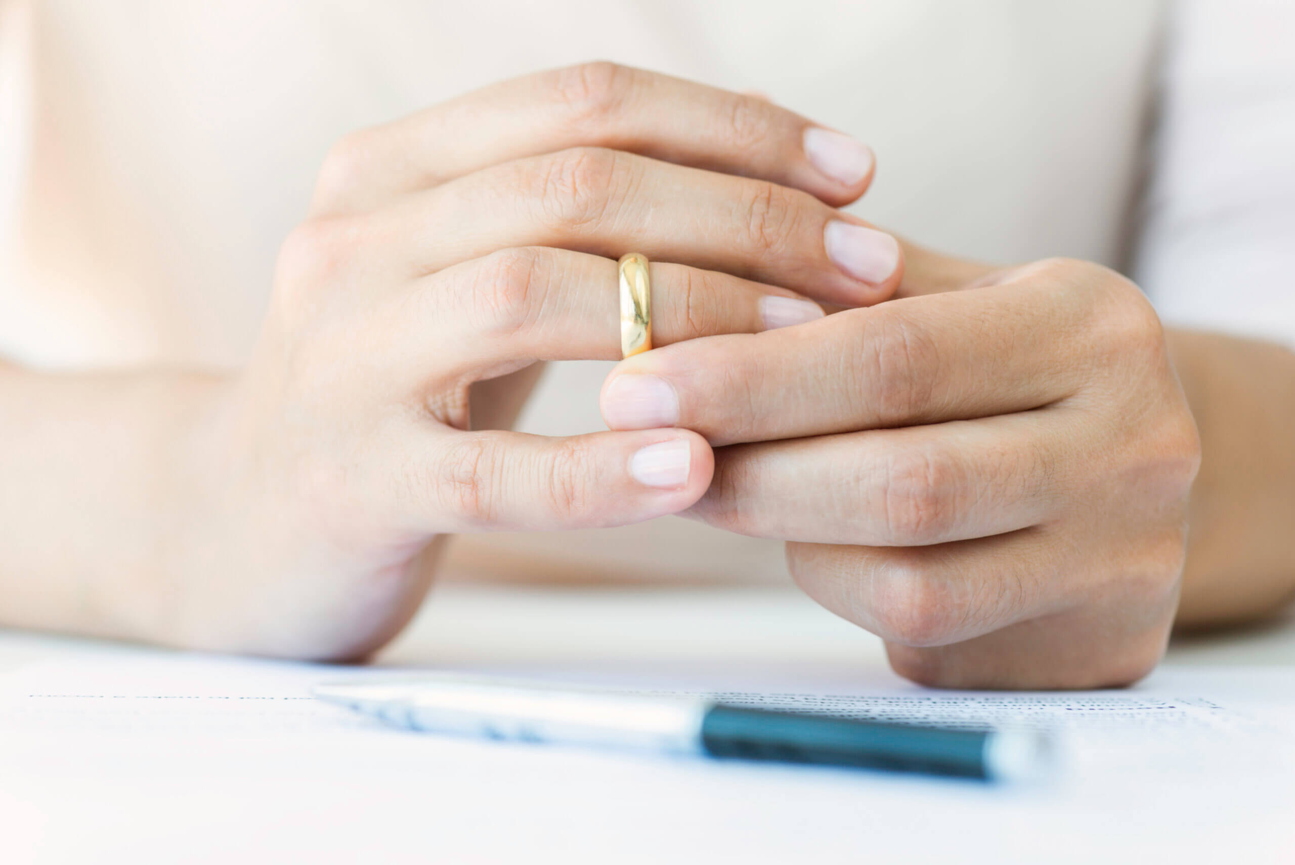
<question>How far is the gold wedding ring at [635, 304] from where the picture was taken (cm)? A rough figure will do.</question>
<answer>28 centimetres</answer>
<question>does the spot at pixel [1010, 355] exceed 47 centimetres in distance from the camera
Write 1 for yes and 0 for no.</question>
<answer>0</answer>
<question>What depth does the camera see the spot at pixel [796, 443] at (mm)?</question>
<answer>271 millimetres</answer>
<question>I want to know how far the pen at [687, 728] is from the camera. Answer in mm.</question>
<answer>222 millimetres</answer>
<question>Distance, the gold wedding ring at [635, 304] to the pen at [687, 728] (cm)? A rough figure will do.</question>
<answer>10 centimetres</answer>
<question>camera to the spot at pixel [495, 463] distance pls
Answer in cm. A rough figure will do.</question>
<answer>28 centimetres</answer>
